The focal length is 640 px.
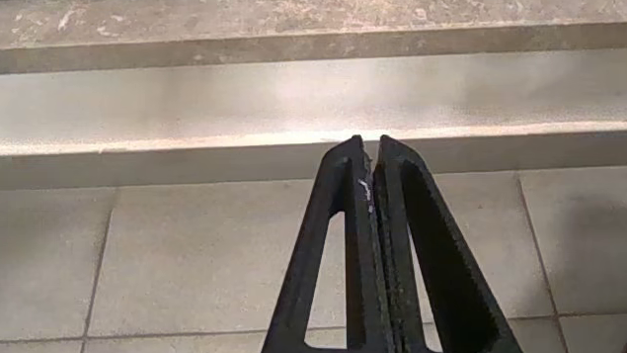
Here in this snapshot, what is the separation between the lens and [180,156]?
895 mm

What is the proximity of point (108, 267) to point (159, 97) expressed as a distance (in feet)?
0.773

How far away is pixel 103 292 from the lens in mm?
833

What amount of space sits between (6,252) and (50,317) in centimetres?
12.9

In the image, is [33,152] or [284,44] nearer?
[284,44]

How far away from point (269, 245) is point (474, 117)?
12.84 inches

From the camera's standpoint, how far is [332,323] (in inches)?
31.84

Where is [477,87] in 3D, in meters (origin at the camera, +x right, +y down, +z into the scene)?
(0.210, -0.116, 0.836)

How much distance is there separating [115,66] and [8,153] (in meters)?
0.246

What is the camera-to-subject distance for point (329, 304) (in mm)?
822

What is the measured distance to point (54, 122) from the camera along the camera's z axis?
855 mm

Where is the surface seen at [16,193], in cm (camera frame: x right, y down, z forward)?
(-43.2, 2.3, 93.2)

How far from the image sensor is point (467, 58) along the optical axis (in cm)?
80.0

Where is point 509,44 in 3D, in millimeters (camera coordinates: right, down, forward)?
(225, -154, 748)

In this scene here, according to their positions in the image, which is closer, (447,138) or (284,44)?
(284,44)

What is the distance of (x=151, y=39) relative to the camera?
73.0 cm

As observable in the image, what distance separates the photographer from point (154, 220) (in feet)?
2.954

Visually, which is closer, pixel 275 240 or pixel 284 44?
pixel 284 44

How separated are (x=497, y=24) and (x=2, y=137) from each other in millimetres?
655

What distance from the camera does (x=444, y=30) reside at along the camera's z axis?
2.404 feet

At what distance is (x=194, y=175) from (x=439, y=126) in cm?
35.1
